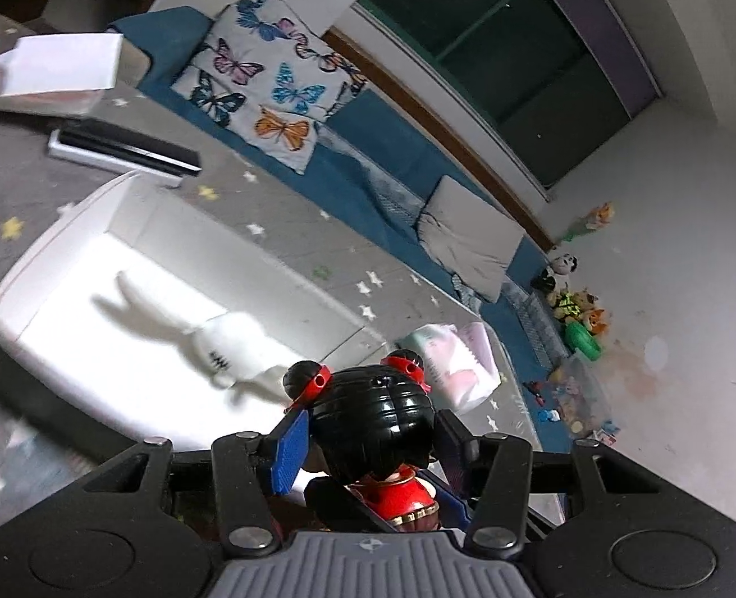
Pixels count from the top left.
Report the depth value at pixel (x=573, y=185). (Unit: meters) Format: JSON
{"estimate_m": 2.819}
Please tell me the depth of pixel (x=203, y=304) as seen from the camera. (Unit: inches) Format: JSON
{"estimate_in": 13.6}
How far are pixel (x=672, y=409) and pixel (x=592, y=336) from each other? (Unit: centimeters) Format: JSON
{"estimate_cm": 69.0}
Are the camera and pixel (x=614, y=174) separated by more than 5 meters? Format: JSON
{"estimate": false}
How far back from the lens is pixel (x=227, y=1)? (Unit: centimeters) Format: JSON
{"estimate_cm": 146.0}
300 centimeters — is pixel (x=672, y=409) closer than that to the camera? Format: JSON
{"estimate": true}
